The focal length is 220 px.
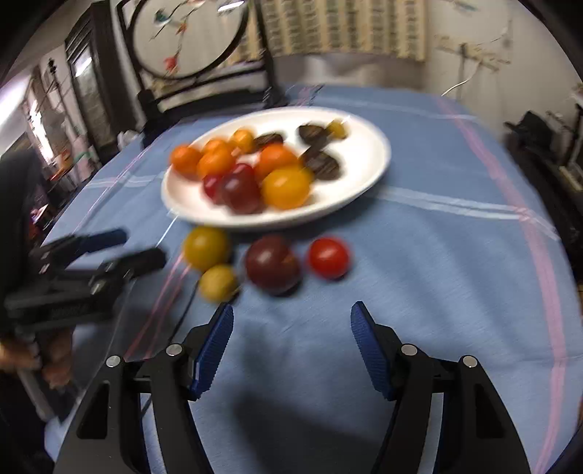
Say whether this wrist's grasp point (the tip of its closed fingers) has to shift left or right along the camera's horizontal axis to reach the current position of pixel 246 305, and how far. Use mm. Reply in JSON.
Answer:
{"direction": "left", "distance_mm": 34}

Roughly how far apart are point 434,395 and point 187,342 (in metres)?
0.138

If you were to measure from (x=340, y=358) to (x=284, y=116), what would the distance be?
0.328 m

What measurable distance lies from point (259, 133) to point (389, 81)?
2.919 feet

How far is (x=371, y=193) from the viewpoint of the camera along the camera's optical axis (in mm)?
208

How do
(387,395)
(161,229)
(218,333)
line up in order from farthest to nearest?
(161,229), (218,333), (387,395)

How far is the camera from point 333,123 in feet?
0.853

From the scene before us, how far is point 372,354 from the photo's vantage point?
3.20 inches

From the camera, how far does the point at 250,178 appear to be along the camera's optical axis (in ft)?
0.586

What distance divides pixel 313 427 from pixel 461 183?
274mm

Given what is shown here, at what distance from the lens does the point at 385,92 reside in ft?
1.437

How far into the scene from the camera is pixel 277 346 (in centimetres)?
13.2

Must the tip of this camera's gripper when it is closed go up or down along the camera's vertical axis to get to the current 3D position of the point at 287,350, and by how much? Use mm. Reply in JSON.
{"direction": "down", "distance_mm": 27}

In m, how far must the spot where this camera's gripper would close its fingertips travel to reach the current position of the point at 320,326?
0.022

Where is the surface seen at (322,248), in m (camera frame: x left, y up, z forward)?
(-0.019, 0.000, 0.146)

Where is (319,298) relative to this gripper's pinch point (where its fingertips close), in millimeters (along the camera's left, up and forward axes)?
(-17, 2, 20)

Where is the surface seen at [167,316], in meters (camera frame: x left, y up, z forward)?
(0.100, -0.055, 0.153)

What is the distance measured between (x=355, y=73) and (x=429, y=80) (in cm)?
35.0

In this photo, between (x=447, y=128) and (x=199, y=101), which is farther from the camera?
(x=199, y=101)

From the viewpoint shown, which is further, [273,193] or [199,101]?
[199,101]

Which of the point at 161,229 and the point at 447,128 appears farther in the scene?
the point at 447,128

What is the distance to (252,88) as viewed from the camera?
0.369 meters

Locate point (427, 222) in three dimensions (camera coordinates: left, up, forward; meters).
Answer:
(-0.121, 0.023, 0.176)

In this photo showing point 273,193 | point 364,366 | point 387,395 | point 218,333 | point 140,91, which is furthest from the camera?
point 140,91

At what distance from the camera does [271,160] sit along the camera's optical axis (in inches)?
7.58

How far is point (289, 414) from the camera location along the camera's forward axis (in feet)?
0.341

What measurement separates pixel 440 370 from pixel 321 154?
20.8 centimetres
